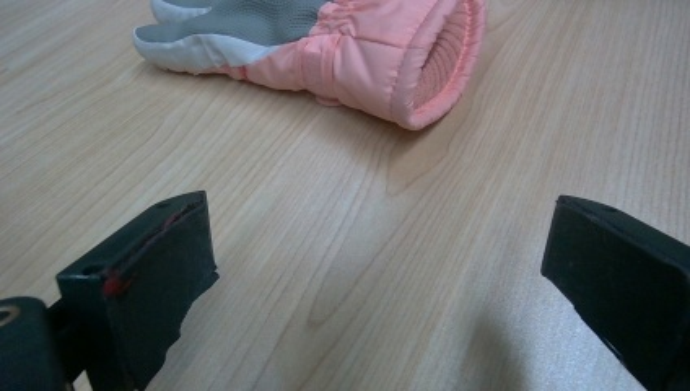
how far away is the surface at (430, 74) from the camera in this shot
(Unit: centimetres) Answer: around 15.7 cm
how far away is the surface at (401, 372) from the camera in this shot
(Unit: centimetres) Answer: around 10.7 cm
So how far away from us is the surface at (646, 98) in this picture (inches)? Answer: around 6.3 in
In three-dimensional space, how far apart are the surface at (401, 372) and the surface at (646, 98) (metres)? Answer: around 0.165 m
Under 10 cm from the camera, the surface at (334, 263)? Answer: no
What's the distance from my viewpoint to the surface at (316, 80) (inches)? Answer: around 6.4 in
